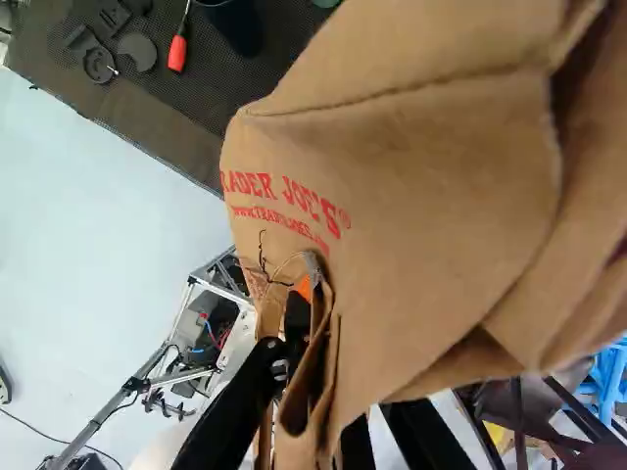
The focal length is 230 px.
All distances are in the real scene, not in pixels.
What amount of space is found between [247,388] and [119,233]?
1.558 metres

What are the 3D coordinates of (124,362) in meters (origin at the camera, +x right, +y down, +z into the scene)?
(-1.243, 0.740, 1.436)

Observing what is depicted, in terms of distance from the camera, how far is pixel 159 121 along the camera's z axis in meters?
0.497

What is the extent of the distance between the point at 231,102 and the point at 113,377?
6.238ft

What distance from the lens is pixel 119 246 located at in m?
1.252

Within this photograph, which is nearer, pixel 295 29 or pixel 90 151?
pixel 295 29

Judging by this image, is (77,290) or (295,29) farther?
(77,290)

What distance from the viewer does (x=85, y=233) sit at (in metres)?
1.236

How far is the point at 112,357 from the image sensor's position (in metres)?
1.428

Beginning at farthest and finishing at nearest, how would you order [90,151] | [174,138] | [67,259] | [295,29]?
[67,259]
[90,151]
[174,138]
[295,29]

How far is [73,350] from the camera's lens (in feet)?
4.652

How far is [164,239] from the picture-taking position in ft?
4.069

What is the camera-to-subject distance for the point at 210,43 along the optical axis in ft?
1.511

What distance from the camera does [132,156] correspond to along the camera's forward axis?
1.135 meters

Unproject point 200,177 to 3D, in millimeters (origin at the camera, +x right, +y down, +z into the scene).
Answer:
(-279, -152, 527)

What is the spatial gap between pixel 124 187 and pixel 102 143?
0.744ft

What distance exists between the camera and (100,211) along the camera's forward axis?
1.205 m

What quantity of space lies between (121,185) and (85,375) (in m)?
1.295

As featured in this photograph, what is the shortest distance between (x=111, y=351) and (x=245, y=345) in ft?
4.514

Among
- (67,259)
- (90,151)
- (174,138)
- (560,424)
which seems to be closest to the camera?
(174,138)

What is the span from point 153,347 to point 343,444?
5.786ft

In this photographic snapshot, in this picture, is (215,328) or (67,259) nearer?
(215,328)

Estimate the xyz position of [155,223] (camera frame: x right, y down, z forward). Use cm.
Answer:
(-88.3, -11.1, 122.0)
